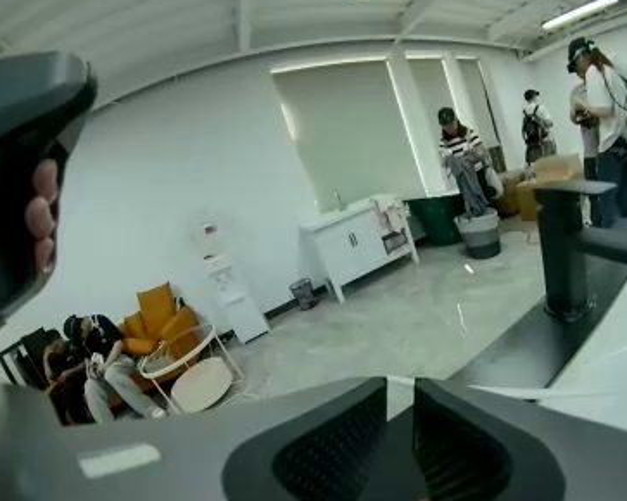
The black faucet located at (572, 253) lies at roughly 19 centimetres from the camera.
The dark counter located at (510, 356) lies at roughly 23 centimetres from the camera.
The spot at (316, 180) lies at roughly 283 centimetres from the camera.
The spot at (529, 211) lies at roughly 217 centimetres from the camera.
The spot at (330, 94) lies at roughly 278 centimetres from the camera.
The spot at (289, 242) lies at roughly 277 centimetres from the camera.
The spot at (496, 161) is at a depth of 328 centimetres.
The image puts the spot at (531, 240) at a depth of 182 centimetres.
